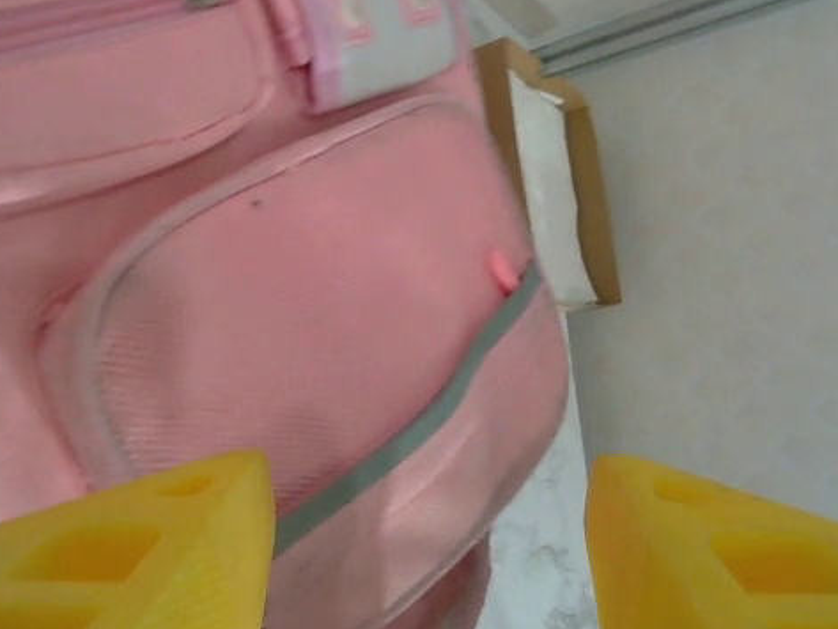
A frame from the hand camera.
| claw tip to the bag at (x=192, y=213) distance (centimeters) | 11.7 |
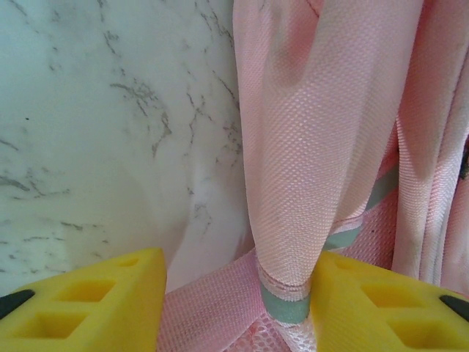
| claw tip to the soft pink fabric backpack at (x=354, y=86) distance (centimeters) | 6.4 |
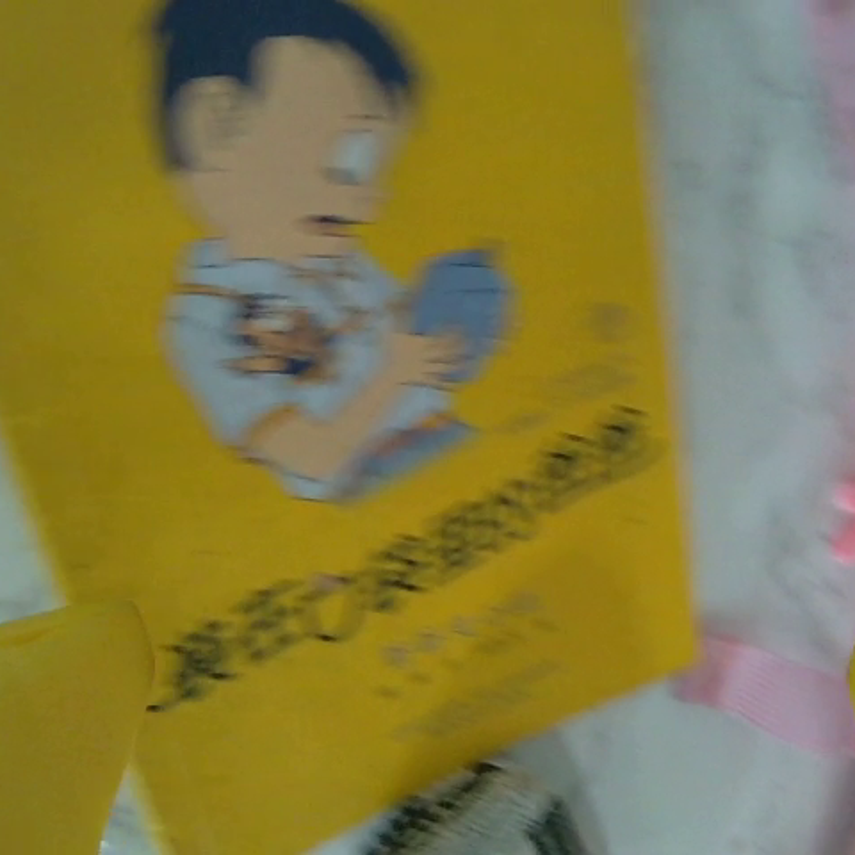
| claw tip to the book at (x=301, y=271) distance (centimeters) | 8.2 |
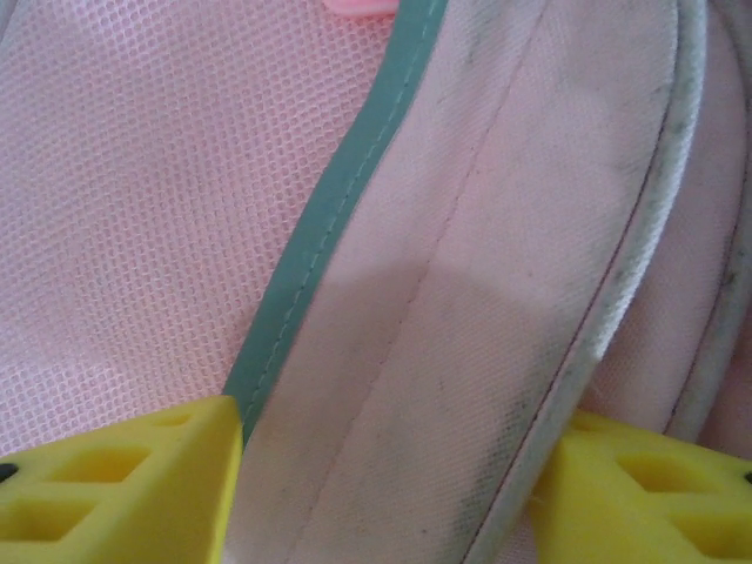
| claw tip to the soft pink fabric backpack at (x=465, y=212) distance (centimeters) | 4.6 |
